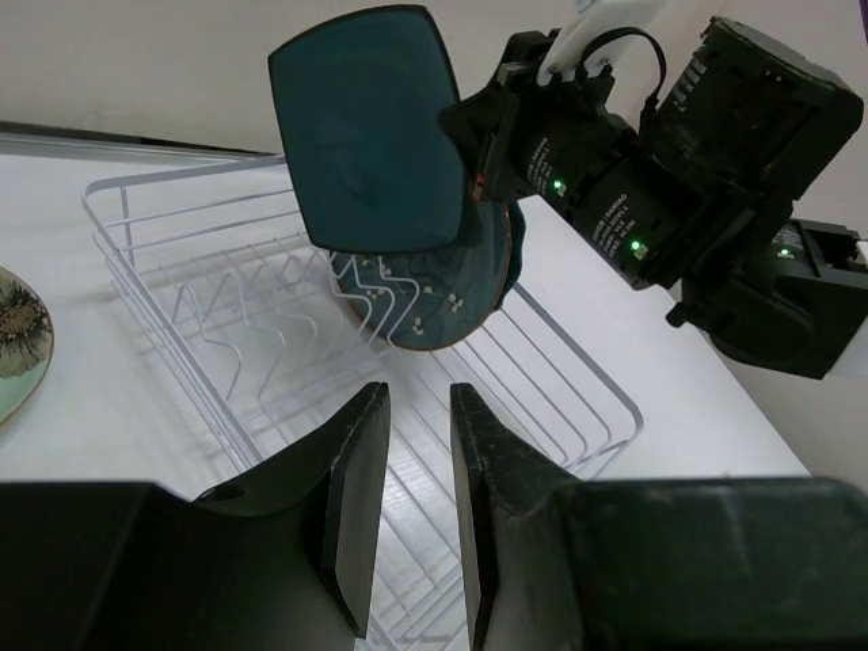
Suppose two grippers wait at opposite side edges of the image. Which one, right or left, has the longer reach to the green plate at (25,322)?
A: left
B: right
B
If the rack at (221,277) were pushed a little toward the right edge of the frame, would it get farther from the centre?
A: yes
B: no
B
